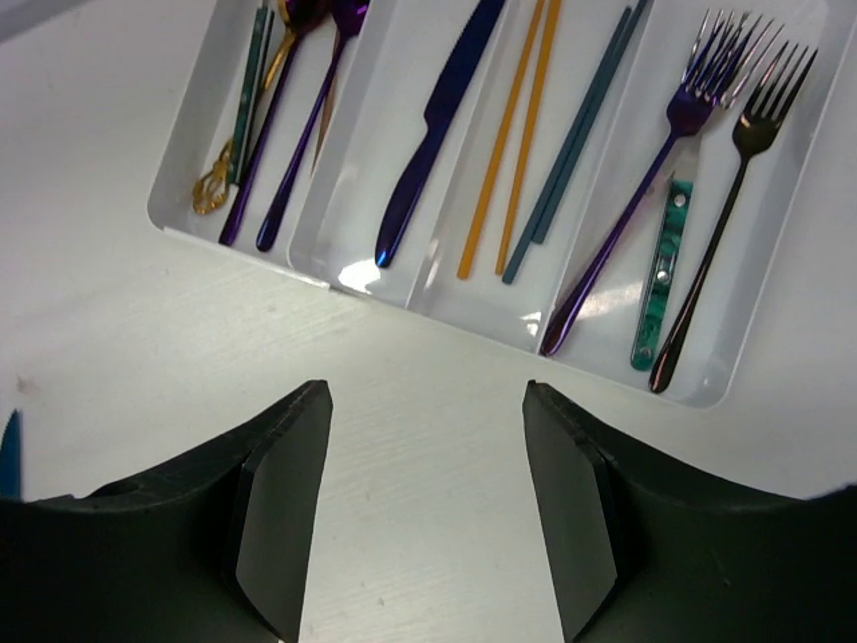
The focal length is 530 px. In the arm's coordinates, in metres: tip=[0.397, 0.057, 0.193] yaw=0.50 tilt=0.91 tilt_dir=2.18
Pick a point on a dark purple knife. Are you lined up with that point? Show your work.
Dark purple knife: at (450, 94)
Where the gripper would land if it went straight down: (472, 365)
Gap right in the picture ~ -0.011 m
Gap up in the picture ~ 0.174 m
Picture right, in the arm's axes = (cos(yaw), sin(yaw)) = (cos(0.50), sin(0.50)) = (0.878, 0.479)
Picture up, in the arm's axes = (-sin(yaw), cos(yaw)) = (-0.479, 0.878)
Move = gap right * picture right + gap up * picture up = -0.011 * (0.878, 0.479) + 0.174 * (-0.479, 0.878) = (-0.093, 0.148) m
Goal = tip + move = (0.397, 0.057) + (-0.093, 0.148) = (0.304, 0.205) m
Distance to move = sqrt((-0.093)**2 + 0.148**2) = 0.175 m
Lined up (within 0.02 m)? 0.175 >= 0.02, so no
